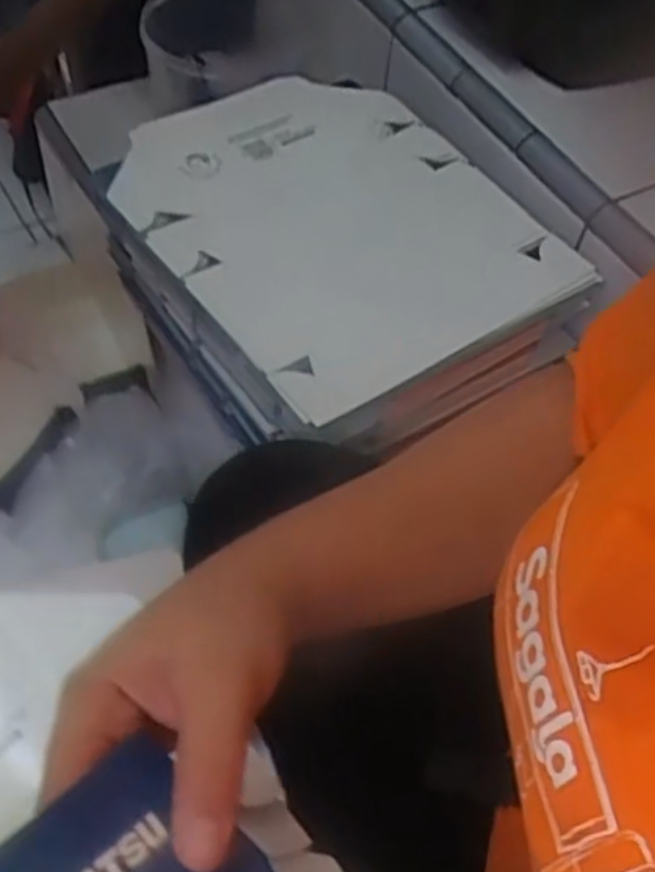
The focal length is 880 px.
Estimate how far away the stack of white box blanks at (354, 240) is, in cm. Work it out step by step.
Edges: (252, 86), (463, 407)
Actual size ≈ 33.3 cm
Apparent size = √((463 - 252)² + (407 - 86)²) = 384 px
Depth = focal length · actual size / apparent size = 880 · 33.3 / 384 = 76.3 cm
